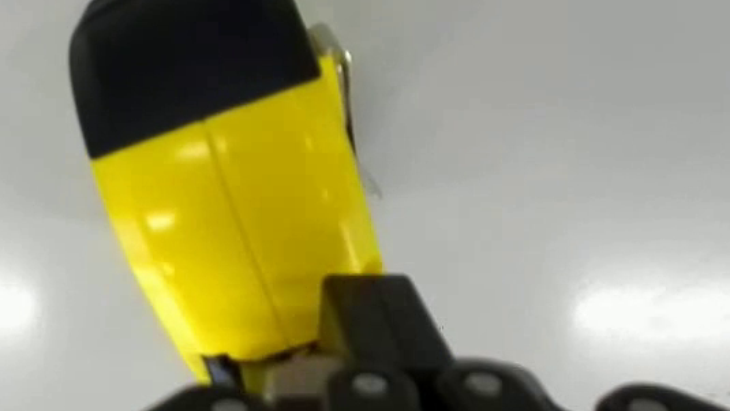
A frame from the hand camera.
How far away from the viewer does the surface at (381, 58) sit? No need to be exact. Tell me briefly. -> I'd estimate 24 cm.
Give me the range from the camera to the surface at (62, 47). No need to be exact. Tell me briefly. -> Maybe 23 cm.
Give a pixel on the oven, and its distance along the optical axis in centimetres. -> I can't find the oven in this picture.
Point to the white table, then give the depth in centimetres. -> (530, 10), 24 cm
